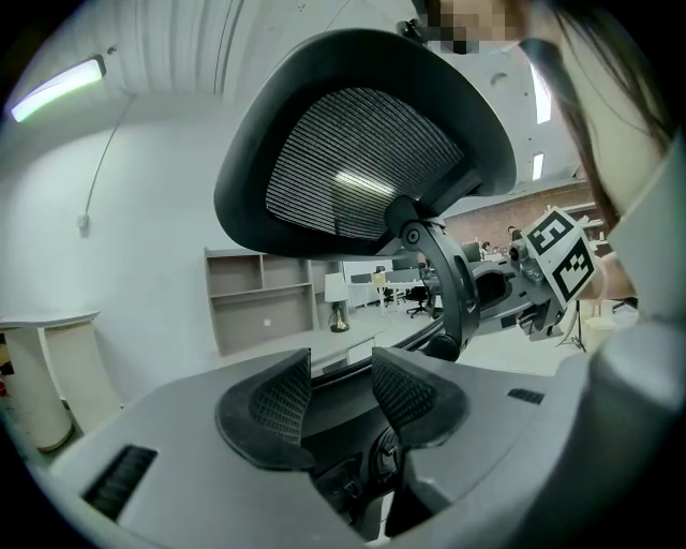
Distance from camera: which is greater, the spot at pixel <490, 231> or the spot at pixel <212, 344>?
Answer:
the spot at pixel <490, 231>
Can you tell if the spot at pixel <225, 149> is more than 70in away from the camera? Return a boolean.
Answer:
false
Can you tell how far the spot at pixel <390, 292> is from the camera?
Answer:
163.2in
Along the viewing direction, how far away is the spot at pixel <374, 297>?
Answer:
194.8in
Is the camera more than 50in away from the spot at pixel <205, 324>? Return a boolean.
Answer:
false
